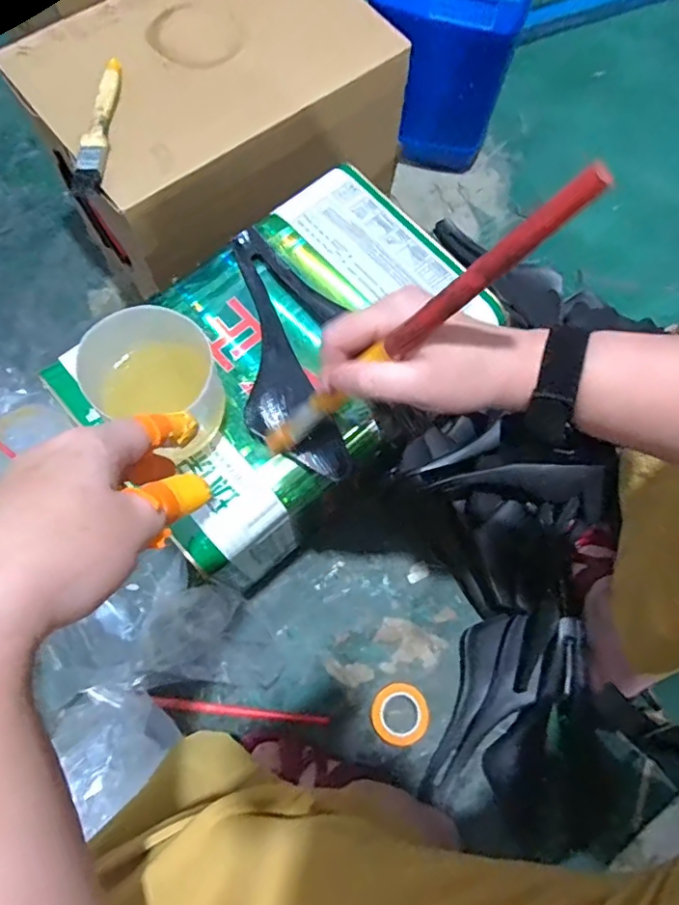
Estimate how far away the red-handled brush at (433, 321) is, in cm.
31.1
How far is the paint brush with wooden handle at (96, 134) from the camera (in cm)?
51.7
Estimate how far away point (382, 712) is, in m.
0.587
